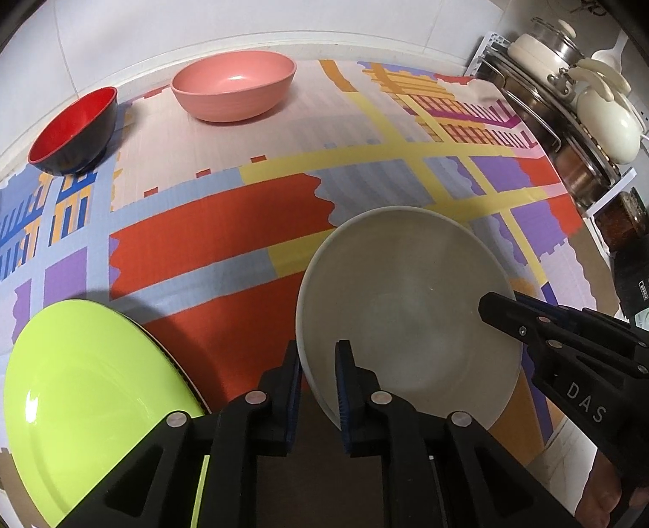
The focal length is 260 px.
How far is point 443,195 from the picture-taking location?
229 millimetres

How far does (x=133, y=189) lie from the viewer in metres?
0.18

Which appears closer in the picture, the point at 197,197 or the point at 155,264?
the point at 155,264

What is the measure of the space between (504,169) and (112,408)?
480 millimetres

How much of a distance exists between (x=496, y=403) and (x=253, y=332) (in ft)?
0.49

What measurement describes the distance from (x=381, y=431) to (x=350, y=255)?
92 mm

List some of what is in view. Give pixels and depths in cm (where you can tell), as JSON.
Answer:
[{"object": "pink bowl", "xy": [234, 84], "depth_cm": 24.0}, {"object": "white bowl", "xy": [408, 308], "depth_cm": 16.4}, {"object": "green plate", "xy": [89, 397]}, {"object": "patterned mat", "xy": [221, 231], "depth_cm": 17.6}]

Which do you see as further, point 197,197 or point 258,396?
point 197,197

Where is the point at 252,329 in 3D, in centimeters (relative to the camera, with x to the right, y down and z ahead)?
(-4.4, 3.9, 15.0)

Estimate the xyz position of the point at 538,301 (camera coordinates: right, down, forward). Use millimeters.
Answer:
(128, 20, 116)

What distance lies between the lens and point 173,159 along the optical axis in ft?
0.66

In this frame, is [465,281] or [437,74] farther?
[437,74]

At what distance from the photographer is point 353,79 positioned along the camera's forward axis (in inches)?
12.28

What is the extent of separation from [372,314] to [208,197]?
150 mm

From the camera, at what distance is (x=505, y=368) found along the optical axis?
116 millimetres

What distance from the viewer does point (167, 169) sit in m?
0.20

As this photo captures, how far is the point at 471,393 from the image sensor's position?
12.5cm

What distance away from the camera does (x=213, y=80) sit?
228 millimetres
